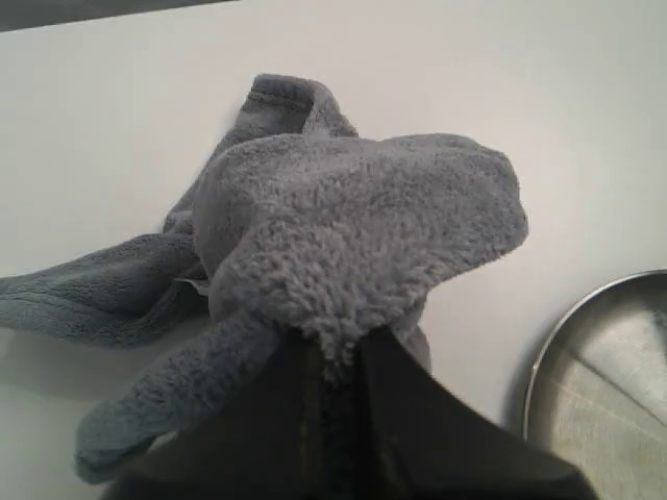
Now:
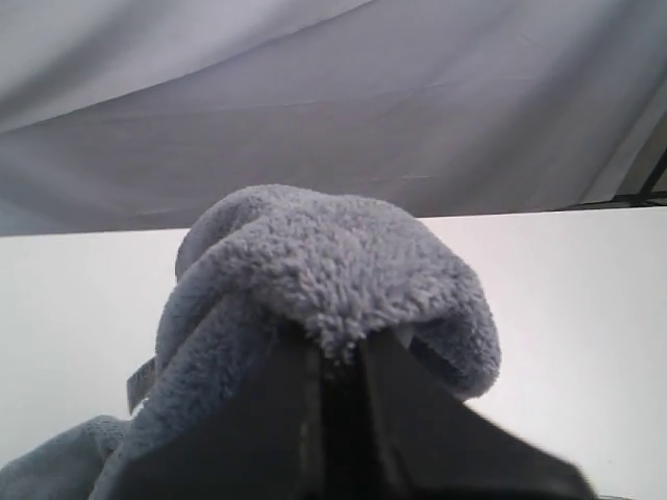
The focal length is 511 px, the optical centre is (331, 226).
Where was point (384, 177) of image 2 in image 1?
out of view
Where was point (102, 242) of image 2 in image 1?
[72, 33]
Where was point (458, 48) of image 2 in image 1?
out of view
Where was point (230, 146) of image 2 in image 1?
out of view
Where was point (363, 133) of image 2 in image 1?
out of view
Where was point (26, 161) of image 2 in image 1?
out of view
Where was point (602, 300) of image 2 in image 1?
out of view
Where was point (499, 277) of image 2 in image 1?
[559, 34]
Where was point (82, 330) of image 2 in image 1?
[72, 138]
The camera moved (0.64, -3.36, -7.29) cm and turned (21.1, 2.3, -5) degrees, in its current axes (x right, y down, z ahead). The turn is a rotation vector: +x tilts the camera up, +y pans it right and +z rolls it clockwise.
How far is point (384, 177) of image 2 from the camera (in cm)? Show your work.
Same point in image 1: out of view, so can't triangulate
Depth ≈ 136.0 cm
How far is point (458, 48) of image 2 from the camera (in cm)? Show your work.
Same point in image 1: out of view, so can't triangulate
Depth ≈ 112.7 cm
